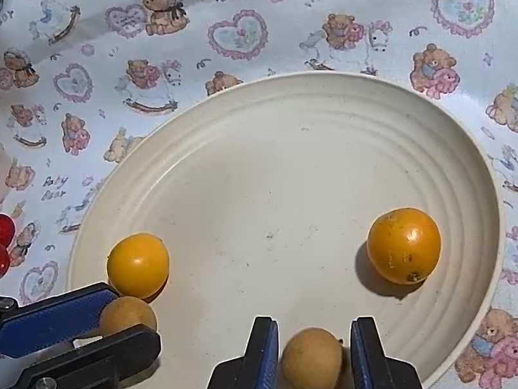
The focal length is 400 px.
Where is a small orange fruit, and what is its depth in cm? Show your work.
Pixel: (405, 235)
Opposite edges: (403, 208), (403, 284)
Size in pixels = 284 − 208 = 76 px
Physical size ≈ 2.8 cm
Distance = focal length × physical size ÷ size in pixels = 400 × 2.8 ÷ 76 = 14.7 cm
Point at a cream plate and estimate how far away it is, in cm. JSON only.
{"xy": [262, 189], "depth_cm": 19.5}
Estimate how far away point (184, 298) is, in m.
0.167
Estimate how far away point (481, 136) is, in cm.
20.4
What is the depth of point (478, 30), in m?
0.191
